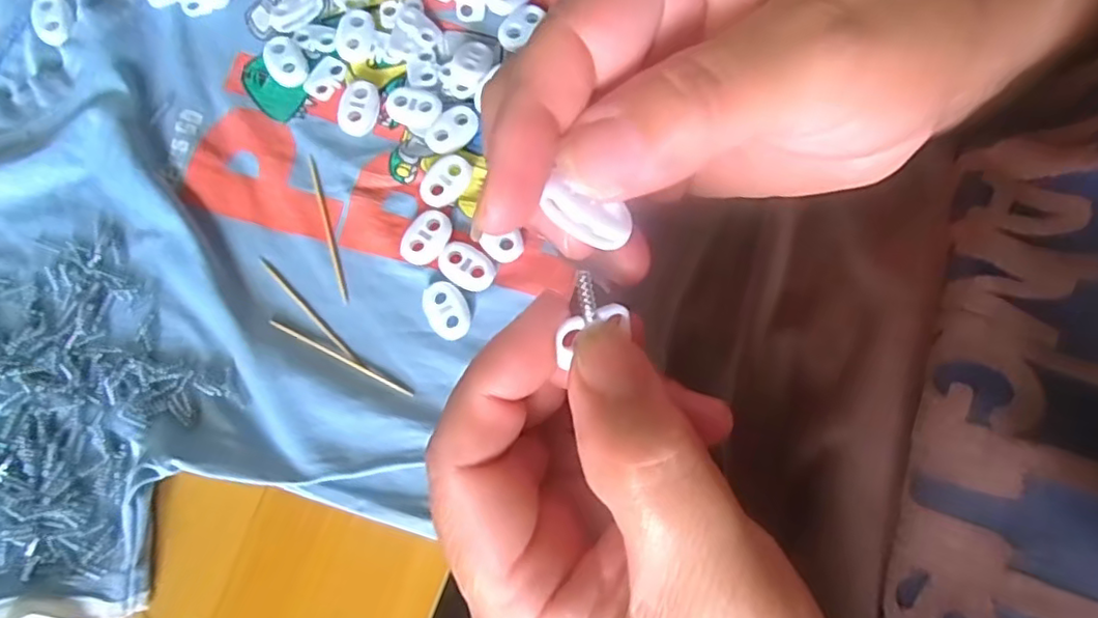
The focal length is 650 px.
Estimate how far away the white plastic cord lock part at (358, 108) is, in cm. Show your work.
Edges: (358, 80), (358, 136)
True size ~ 2.3 cm
Size in the image = 136 - 80 = 56 px
Distance from the camera = focal length * true size / size in the image = 650 * 2.3 / 56 = 26.7 cm
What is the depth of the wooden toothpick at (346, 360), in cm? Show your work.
Edges: (270, 321), (414, 394)
True size ~ 6.0 cm
Size in the image = sqrt((414 - 270)**2 + (394 - 321)**2) = 161 px
Distance from the camera = focal length * true size / size in the image = 650 * 6.0 / 161 = 24.2 cm
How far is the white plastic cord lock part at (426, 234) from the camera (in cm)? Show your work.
Edges: (442, 212), (408, 262)
True size ~ 2.3 cm
Size in the image = sqrt((442 - 408)**2 + (262 - 212)**2) = 60 px
Distance from the camera = focal length * true size / size in the image = 650 * 2.3 / 60 = 24.9 cm
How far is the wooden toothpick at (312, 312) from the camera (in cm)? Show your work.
Edges: (261, 258), (354, 361)
True size ~ 5.2 cm
Size in the image = sqrt((354 - 261)**2 + (361 - 258)**2) = 139 px
Distance from the camera = focal length * true size / size in the image = 650 * 5.2 / 139 = 24.3 cm
